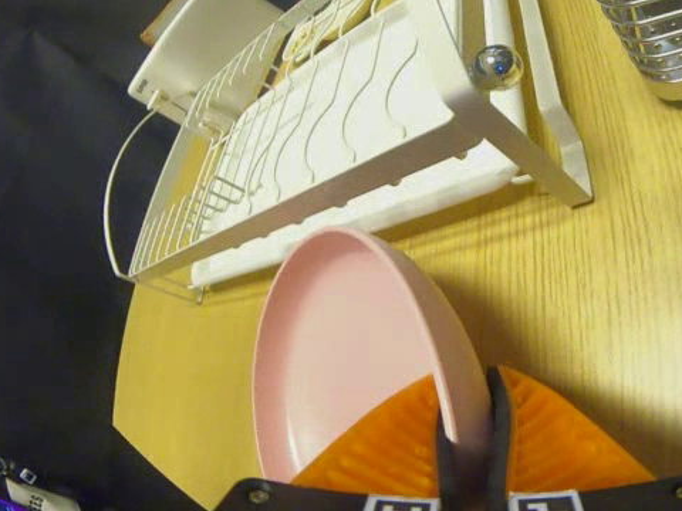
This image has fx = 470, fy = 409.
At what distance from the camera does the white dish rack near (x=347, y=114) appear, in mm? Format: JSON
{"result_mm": 345}
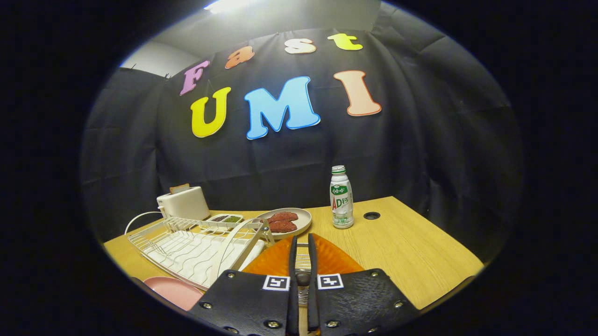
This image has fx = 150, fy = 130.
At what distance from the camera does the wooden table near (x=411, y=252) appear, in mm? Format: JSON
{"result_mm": 206}
